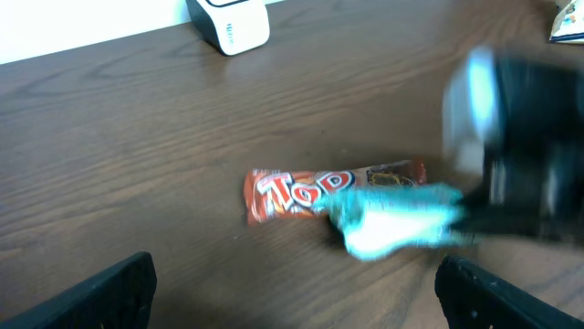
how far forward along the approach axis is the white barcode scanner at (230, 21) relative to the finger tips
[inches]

15.2 in

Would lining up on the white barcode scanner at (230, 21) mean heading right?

no

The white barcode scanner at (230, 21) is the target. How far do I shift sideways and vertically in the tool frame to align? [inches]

3.5 in left / 2.8 in up

